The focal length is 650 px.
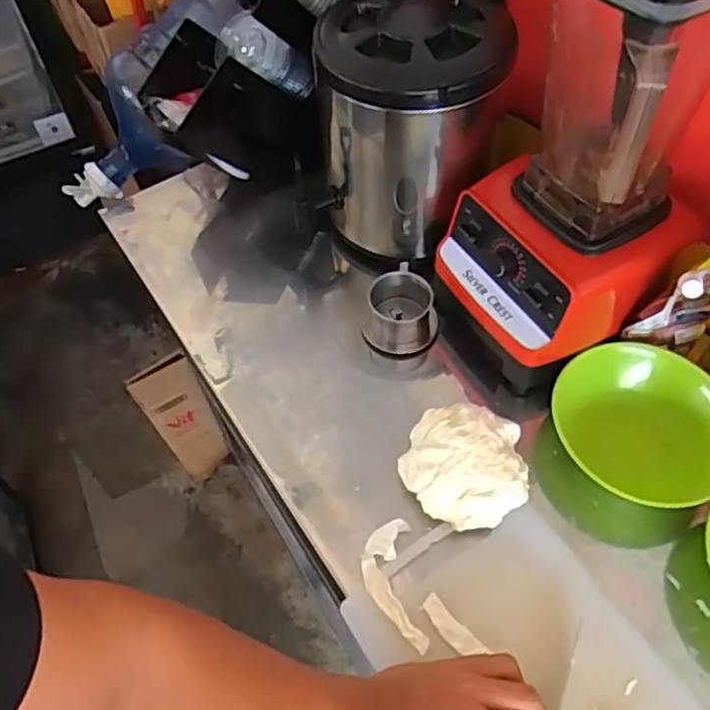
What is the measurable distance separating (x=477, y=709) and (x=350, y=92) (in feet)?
1.78

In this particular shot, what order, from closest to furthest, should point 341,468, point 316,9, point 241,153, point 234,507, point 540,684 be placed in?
point 540,684
point 341,468
point 316,9
point 241,153
point 234,507

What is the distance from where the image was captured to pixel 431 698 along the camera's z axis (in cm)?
52.0

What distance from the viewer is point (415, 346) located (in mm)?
764

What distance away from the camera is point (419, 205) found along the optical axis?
0.79 metres

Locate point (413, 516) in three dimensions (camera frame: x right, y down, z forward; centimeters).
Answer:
(5.6, 15.4, 65.3)

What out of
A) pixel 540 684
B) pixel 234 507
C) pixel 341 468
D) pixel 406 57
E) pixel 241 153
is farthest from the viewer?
pixel 234 507

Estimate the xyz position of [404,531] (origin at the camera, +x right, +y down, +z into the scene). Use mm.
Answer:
(47, 166, 645)

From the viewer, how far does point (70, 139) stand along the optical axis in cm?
164.8

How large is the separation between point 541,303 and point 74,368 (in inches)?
55.11

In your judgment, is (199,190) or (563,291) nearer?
(563,291)

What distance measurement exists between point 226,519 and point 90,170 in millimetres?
787

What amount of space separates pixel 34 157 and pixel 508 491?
1585 millimetres

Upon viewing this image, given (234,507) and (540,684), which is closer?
(540,684)

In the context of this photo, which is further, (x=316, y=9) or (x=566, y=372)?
(x=316, y=9)

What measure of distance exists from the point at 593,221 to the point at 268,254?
1.577 feet

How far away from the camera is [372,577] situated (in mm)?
602

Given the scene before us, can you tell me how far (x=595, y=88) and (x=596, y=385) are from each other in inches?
11.66

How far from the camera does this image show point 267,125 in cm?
83.7

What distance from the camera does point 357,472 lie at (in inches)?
27.02

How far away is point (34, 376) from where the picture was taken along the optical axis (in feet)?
5.55

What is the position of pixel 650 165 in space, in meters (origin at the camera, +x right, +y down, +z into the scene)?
(0.268, -0.173, 0.577)

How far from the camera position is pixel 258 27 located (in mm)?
760
